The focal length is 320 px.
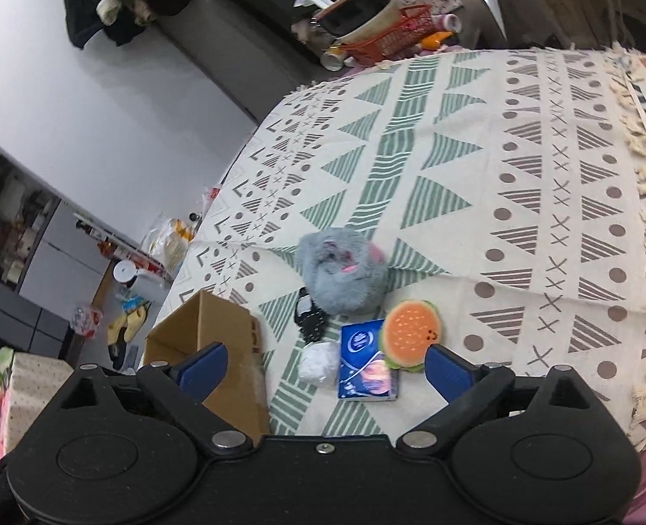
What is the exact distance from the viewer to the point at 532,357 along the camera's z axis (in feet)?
0.674

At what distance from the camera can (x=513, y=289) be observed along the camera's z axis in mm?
232

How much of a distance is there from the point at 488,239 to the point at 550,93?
9.13 inches

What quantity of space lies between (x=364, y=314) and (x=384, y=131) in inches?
10.52

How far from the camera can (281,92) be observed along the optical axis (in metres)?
1.378

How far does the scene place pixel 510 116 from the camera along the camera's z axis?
308 mm

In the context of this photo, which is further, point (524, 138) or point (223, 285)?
point (223, 285)

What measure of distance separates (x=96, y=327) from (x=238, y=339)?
2305 millimetres

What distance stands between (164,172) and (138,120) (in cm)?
28.9

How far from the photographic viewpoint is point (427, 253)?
0.985 ft

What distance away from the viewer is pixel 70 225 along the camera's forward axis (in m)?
1.888

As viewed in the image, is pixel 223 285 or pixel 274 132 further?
pixel 274 132

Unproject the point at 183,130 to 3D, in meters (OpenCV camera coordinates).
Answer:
(-0.673, -0.639, 1.379)

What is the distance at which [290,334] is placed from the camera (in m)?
0.366

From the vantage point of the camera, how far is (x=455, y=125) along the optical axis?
35.1cm

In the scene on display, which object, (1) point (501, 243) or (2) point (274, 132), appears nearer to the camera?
(1) point (501, 243)

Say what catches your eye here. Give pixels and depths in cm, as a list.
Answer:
- tissue pack (366, 359): 26.9 cm

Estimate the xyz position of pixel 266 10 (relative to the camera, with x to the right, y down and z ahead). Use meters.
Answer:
(-0.128, -0.567, 0.561)
